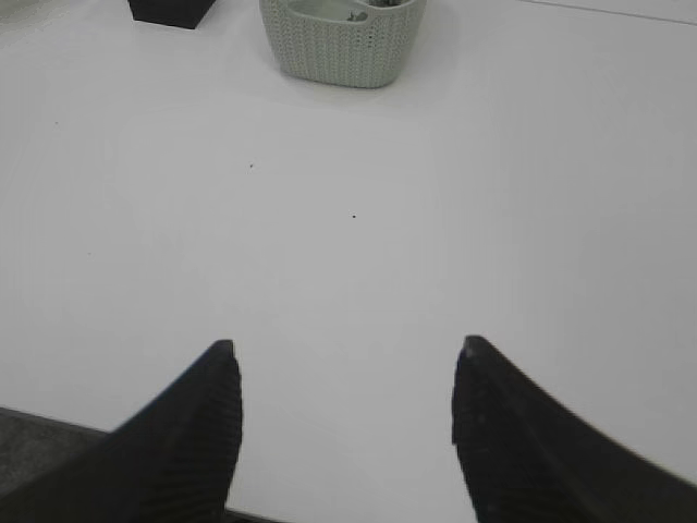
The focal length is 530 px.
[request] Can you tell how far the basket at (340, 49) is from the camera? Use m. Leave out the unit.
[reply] 0.481
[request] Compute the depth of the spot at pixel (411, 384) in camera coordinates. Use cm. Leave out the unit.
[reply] 34.0
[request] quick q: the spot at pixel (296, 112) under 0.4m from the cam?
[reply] No.
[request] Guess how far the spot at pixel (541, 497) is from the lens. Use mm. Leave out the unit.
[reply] 73
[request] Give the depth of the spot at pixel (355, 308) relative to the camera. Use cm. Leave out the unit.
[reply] 37.3
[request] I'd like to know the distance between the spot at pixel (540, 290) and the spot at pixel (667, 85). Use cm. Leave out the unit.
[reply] 30.0
